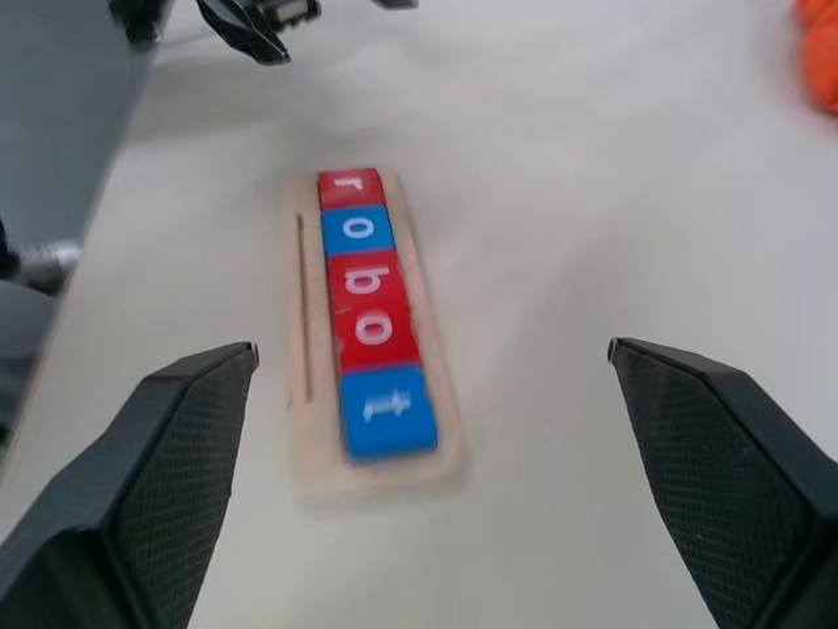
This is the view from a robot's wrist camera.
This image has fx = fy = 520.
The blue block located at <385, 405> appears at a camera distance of 19.3cm.
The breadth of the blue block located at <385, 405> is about 3.3cm.
